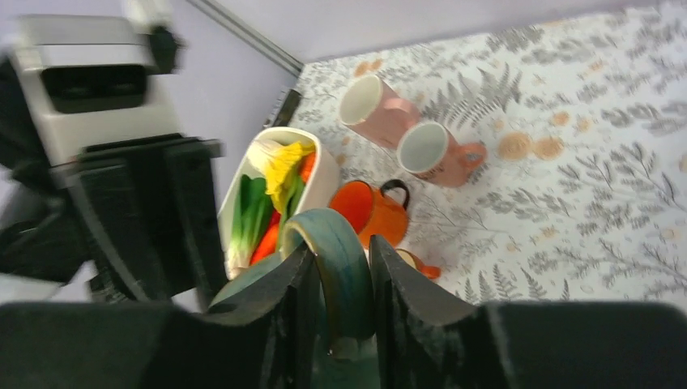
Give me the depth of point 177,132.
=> 7.6 in
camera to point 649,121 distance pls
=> 13.6 in
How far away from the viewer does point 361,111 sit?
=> 19.8 in
